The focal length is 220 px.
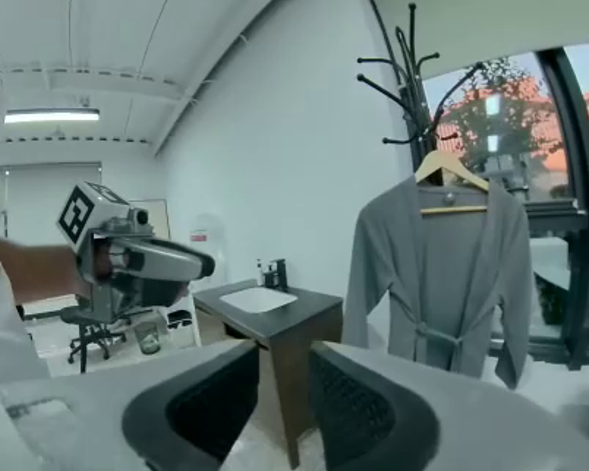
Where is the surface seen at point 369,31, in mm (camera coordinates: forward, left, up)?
(760, -356, 923)

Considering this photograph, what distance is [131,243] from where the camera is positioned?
19.3 cm

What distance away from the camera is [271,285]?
1243 millimetres

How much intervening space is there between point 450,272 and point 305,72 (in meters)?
1.165

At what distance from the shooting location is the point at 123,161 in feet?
9.635

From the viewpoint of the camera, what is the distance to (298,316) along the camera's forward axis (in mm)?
870

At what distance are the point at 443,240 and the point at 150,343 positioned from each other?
220.7cm

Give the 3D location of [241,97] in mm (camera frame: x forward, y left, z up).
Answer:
(1458, 392, 1038)

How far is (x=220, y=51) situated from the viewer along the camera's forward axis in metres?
1.466

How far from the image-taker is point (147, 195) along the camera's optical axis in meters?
3.152

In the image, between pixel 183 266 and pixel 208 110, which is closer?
pixel 183 266

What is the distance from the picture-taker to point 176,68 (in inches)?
68.05

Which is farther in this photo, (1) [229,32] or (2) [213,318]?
(1) [229,32]

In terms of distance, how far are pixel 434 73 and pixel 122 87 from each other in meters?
2.645

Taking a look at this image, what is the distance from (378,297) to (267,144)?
110.8 cm

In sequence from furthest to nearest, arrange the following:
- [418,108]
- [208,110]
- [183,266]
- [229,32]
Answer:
[208,110]
[229,32]
[418,108]
[183,266]

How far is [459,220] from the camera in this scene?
19.17 inches

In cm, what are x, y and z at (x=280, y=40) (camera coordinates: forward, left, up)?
(112.4, 7.4, 124.5)

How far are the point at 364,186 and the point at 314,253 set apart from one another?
1.388ft

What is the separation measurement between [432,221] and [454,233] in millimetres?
64

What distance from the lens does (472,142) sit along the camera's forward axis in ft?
2.649

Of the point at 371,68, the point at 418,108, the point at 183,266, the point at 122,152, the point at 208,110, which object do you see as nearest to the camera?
the point at 183,266

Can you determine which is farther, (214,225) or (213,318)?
(214,225)
